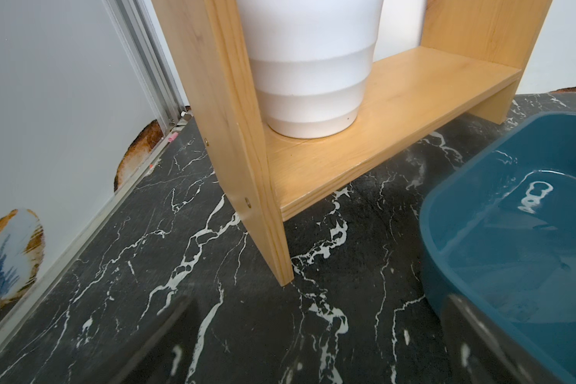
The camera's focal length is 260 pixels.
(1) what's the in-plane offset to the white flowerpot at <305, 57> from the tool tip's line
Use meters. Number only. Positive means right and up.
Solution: -0.011, +0.069
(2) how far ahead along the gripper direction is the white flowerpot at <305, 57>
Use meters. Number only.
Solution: 0.119
